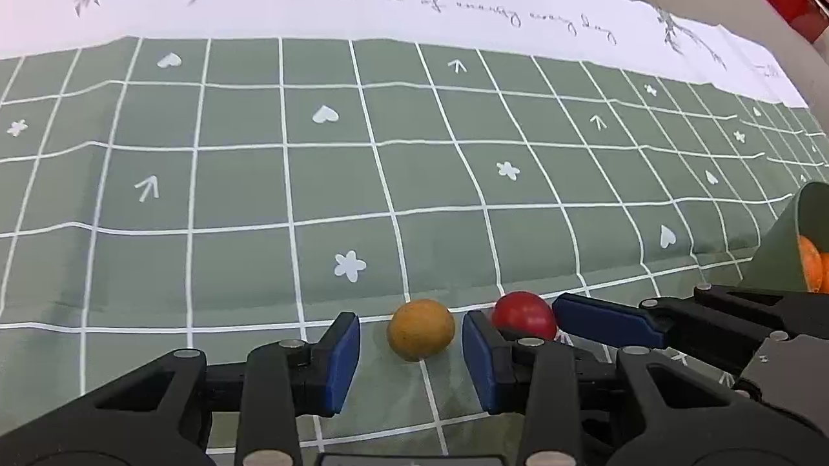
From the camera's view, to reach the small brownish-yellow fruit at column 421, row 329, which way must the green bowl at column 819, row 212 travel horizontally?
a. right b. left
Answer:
b.
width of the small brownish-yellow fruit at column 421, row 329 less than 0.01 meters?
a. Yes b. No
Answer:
b.
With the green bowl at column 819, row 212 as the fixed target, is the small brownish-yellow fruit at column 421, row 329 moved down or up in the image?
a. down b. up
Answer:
b.
